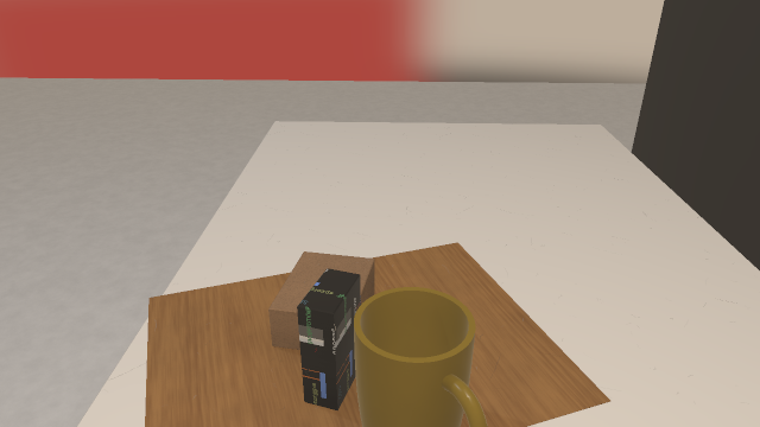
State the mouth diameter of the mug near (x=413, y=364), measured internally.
roughly 0.068 meters

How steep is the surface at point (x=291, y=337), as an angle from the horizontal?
roughly 90 deg

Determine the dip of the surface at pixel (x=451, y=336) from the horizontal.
roughly 89 deg

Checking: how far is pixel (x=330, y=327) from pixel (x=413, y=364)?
roughly 0.077 meters

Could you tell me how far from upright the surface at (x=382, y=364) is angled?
roughly 0 deg

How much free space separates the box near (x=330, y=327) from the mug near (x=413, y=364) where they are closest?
roughly 0.016 meters

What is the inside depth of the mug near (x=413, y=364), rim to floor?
roughly 0.088 meters

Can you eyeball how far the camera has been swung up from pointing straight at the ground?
roughly 63 deg

